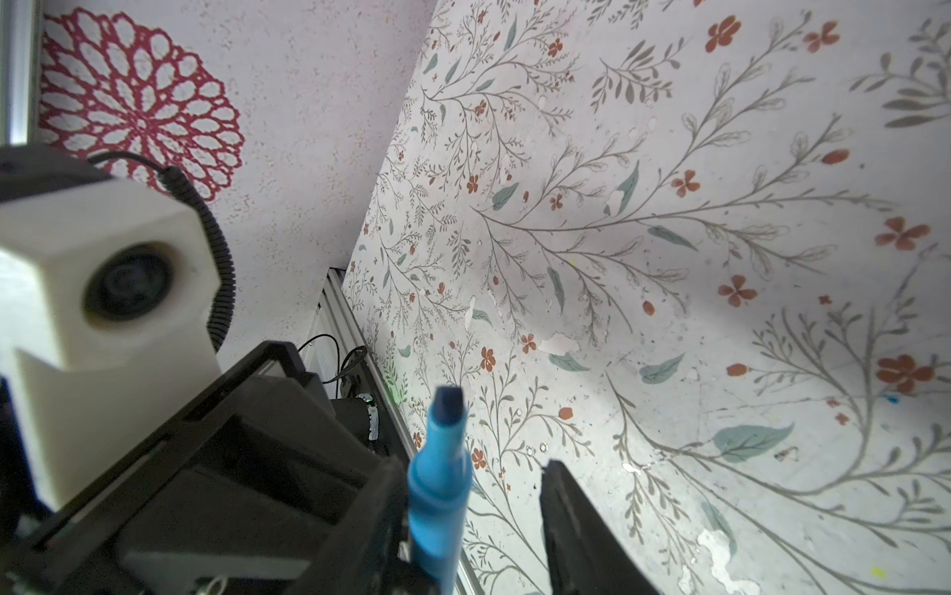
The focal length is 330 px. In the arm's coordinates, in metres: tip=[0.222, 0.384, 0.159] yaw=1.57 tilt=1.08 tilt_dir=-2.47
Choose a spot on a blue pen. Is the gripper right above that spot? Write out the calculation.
Blue pen: at (441, 465)
Going straight down, the gripper lands at: (661, 438)
Error right in the picture ≈ 0.017 m (measured parallel to the ground, though from here the point appears left of the landing spot)
Error up in the picture ≈ 0.007 m (measured parallel to the ground, though from here the point appears below the landing spot)
Picture right, in the arm's axes = (cos(yaw), sin(yaw)) = (cos(1.57), sin(1.57)) = (0.001, 1.000)
Picture up, in the arm's axes = (-sin(yaw), cos(yaw)) = (-1.000, 0.001)
Move = error right × picture right + error up × picture up = 0.017 × (0.001, 1.000) + 0.007 × (-1.000, 0.001) = (-0.007, 0.017) m
New position = tip + move = (0.222, 0.384) + (-0.007, 0.017) = (0.215, 0.401) m
Distance to move = √((-0.007)² + 0.017²) = 0.018 m
Lined up (within 0.02 m)? 0.018 < 0.02, so yes
